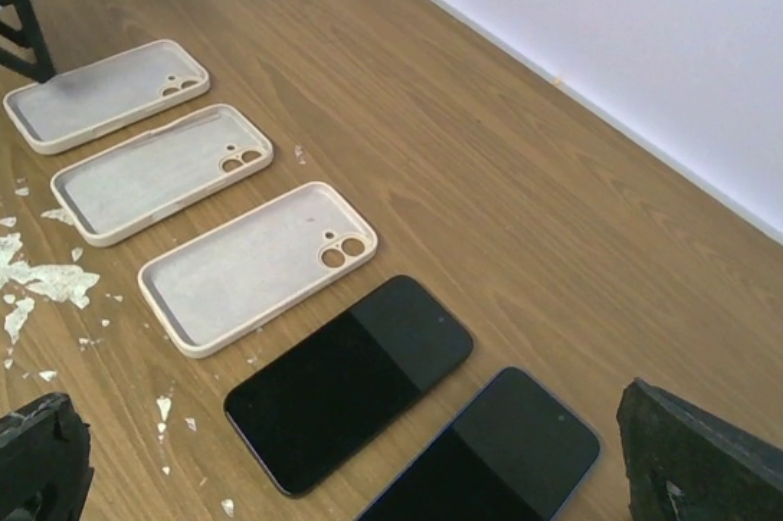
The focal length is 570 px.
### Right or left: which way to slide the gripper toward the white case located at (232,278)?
Left.

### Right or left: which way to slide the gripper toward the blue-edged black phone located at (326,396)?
Left.

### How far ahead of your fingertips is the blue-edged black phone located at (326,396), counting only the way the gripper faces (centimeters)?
17.7 cm.

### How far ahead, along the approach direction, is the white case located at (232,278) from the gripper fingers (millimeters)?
245 mm.

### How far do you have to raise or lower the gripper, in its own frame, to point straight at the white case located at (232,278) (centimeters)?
11.9 cm down.

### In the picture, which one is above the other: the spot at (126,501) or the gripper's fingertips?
The gripper's fingertips.

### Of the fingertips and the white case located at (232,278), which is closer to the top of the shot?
The white case located at (232,278).

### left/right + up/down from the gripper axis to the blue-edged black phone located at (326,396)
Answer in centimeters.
1.5 cm to the left / 15.8 cm down.

